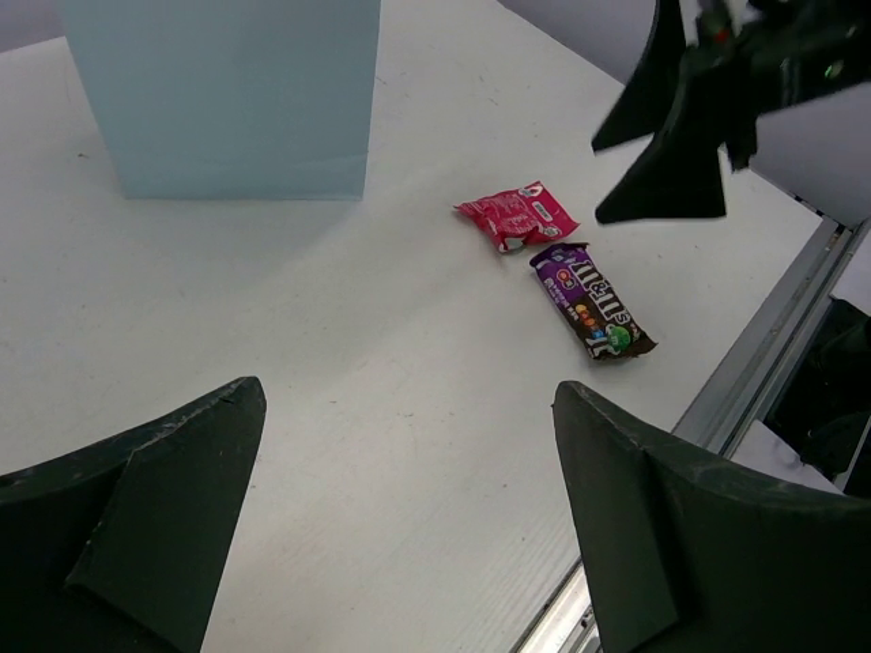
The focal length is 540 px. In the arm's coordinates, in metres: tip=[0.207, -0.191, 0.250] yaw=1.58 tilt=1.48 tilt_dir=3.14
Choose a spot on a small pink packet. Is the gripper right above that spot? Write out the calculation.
Small pink packet: at (519, 218)
Going straight down, the gripper lands at: (347, 561)
Offset right in the picture ≈ 0.133 m
Offset up in the picture ≈ 0.305 m
Picture right, in the arm's axes = (cos(yaw), sin(yaw)) = (cos(1.58), sin(1.58)) = (-0.009, 1.000)
Picture up, in the arm's axes = (-sin(yaw), cos(yaw)) = (-1.000, -0.009)
Move = offset right × picture right + offset up × picture up = 0.133 × (-0.009, 1.000) + 0.305 × (-1.000, -0.009) = (-0.306, 0.130) m
Goal = tip + move = (0.207, -0.191) + (-0.306, 0.130) = (-0.099, -0.061) m
Length of the move = √((-0.306)² + 0.130²) = 0.332 m
Lined up (within 0.02 m)? 0.332 ≥ 0.02, so no
